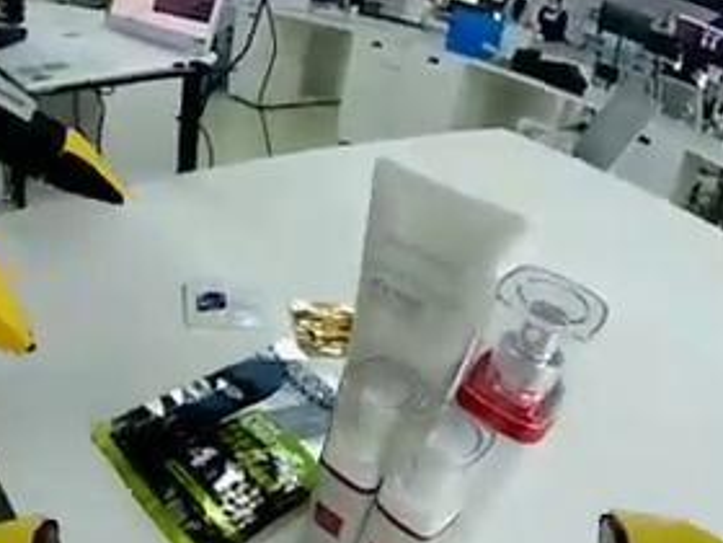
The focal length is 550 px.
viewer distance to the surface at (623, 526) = 0.10 metres.
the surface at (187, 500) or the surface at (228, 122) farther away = The surface at (228, 122).
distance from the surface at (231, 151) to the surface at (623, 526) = 2.99 metres.
